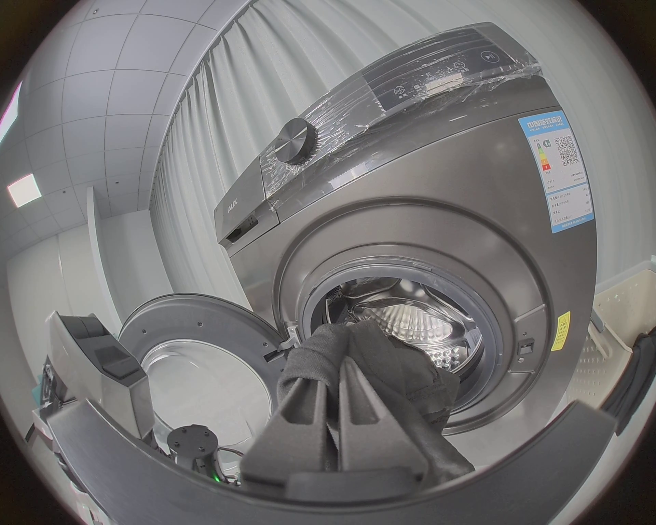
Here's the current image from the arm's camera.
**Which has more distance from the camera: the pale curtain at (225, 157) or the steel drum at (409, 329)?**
The pale curtain.

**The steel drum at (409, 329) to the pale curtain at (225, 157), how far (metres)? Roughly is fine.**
About 1.45 m.

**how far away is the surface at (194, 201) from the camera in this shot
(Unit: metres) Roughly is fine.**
About 1.40 m.

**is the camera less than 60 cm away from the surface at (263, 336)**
Yes.

